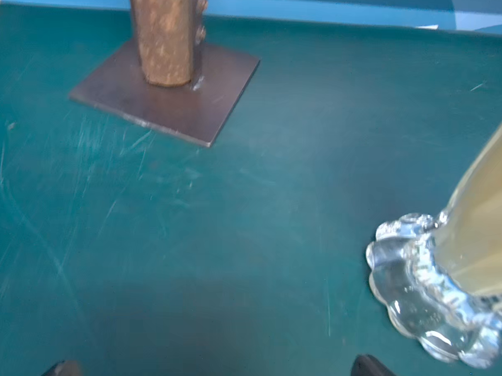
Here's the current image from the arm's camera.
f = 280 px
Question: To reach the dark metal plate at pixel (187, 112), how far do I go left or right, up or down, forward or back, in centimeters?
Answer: 2.7 cm to the left, 4.2 cm up and 19.0 cm forward from the fingertips.

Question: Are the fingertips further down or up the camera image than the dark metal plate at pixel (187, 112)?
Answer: The fingertips are further down in the camera image.

